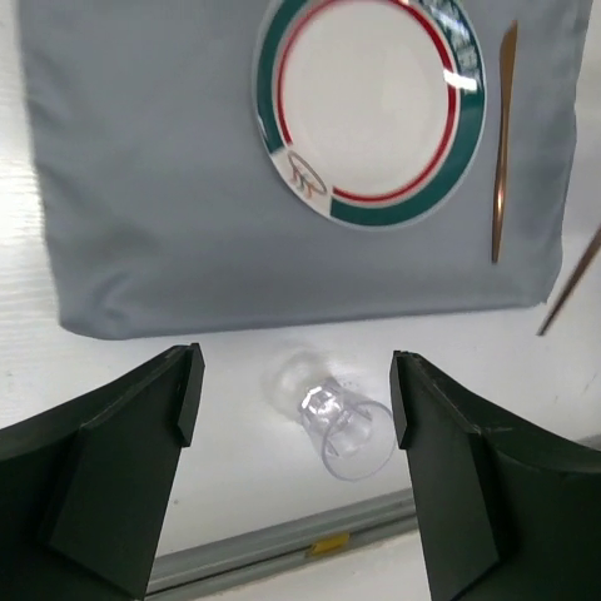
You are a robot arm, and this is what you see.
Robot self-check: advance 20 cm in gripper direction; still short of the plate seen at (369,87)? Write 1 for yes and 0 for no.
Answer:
1
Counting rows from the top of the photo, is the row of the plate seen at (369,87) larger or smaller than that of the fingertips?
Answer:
smaller
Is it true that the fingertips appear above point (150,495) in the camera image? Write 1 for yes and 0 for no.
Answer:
1
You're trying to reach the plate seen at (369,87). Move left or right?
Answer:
right
